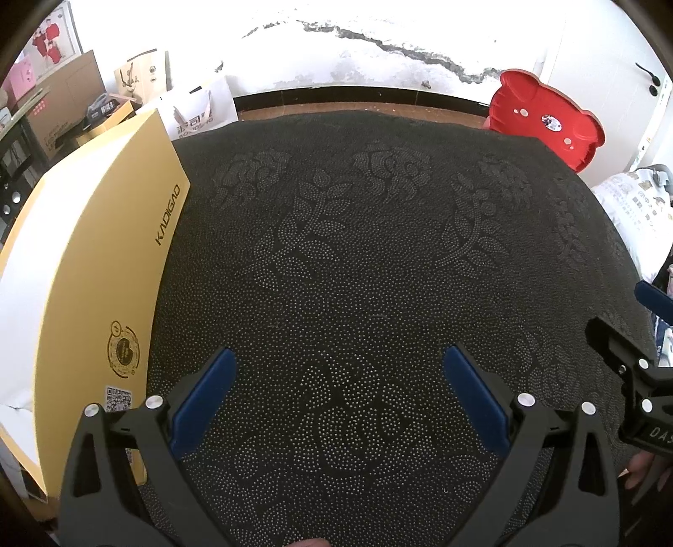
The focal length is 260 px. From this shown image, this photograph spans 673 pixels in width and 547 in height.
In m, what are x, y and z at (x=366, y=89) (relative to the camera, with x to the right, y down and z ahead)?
(0.167, -1.058, 1.202)

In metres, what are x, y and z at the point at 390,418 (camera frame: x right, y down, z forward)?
(0.035, 0.094, 0.146)

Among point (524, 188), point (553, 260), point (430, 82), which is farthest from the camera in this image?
point (430, 82)

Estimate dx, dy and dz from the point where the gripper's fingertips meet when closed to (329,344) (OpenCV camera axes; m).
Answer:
(-0.005, 0.014, 0.041)

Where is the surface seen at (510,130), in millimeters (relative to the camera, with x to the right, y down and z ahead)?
(489, -403, 522)

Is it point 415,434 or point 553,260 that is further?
point 553,260

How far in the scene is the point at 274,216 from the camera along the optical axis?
229 millimetres

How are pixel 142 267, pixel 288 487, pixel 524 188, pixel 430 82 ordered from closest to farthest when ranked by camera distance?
pixel 288 487
pixel 142 267
pixel 524 188
pixel 430 82

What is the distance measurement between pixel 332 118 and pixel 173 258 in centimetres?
28.4

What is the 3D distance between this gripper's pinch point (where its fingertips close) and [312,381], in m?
0.049

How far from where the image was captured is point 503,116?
507mm

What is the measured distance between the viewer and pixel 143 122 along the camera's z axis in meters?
0.145

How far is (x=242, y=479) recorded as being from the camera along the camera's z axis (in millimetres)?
122

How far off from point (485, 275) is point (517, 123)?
0.613 m

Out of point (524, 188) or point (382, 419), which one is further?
point (524, 188)

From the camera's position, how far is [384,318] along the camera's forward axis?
182 mm

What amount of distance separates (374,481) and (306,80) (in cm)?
159.7

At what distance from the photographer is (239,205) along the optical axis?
0.776 ft

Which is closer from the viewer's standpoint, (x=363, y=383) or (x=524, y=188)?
(x=363, y=383)

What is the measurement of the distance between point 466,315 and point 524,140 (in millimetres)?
418

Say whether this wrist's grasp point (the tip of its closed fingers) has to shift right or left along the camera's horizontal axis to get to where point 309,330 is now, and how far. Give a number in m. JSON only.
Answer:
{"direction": "left", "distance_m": 0.019}

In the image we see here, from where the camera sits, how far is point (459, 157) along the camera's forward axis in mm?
286

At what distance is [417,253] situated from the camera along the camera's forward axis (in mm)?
209

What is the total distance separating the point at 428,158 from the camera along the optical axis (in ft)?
0.912

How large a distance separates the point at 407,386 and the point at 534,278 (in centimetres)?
16.7

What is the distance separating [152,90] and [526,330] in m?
1.696

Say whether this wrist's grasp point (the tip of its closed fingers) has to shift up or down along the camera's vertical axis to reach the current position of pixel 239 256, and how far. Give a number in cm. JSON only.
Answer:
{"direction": "up", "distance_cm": 4.9}
